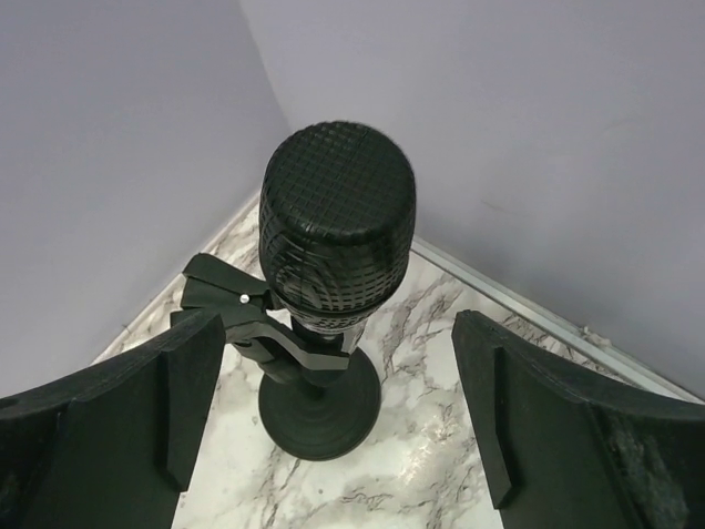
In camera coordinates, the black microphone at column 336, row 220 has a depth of 9.6cm.
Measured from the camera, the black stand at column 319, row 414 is 37.4cm away.
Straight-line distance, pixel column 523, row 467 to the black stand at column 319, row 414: 30.2cm.
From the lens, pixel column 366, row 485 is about 35.5cm away.
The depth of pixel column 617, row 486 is 6.0cm.
